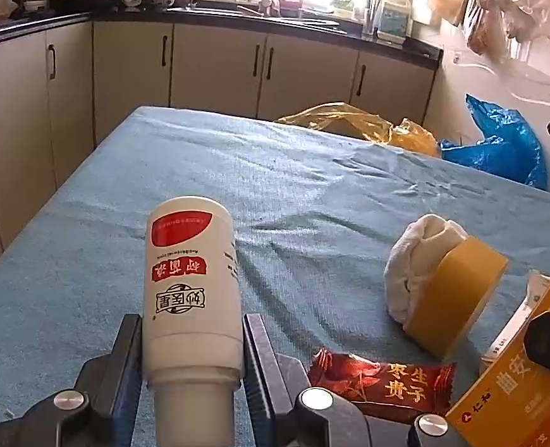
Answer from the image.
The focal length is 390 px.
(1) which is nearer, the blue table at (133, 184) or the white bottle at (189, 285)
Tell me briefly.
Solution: That's the white bottle.
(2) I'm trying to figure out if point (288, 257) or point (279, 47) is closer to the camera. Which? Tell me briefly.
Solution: Going with point (288, 257).
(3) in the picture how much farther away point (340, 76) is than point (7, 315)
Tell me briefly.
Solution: 128.2 cm behind.
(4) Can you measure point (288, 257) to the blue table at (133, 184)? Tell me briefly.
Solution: About 14.5 cm apart.
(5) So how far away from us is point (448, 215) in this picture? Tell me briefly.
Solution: Around 38.5 cm.
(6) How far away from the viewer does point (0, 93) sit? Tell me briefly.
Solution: Roughly 86.7 cm.
